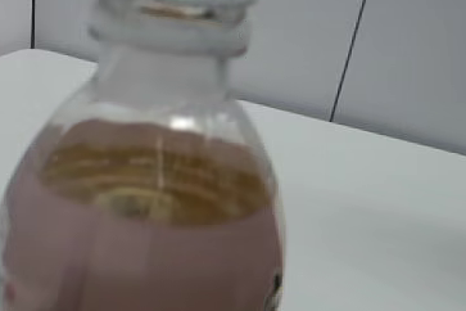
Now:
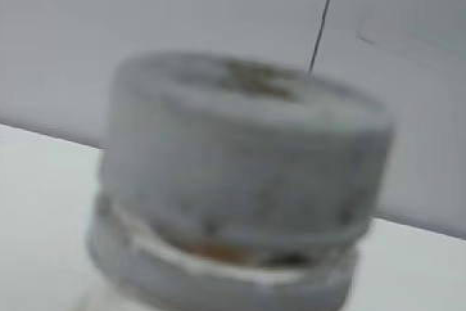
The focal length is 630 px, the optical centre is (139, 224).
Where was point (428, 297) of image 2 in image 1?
[453, 213]
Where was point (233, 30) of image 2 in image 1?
out of view
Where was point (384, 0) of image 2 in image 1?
out of view
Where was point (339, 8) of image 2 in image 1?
out of view
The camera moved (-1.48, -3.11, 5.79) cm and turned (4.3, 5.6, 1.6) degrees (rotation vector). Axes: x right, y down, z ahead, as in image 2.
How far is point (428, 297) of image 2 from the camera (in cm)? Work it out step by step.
Same point in image 1: (453, 213)
Lens distortion: small
Corrected for the turn = (453, 213) rotated by (-4.3, -5.6, -1.6) degrees = (380, 252)
Parallax in x = 380 - 428 = -48 px
Pixels from centre = 380 - 139 = 241 px
Depth = (focal length × move right - pixels from centre × move ahead) / parallax = (630 × (-1.48) - 241 × 5.79) / (-48) = (-932.4 - 1395.39) / (-48) = -2327.79 / (-48) = 48.5 cm
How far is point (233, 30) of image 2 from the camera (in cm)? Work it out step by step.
Same point in image 1: out of view, so can't triangulate
Estimated depth ≈ 60.9 cm
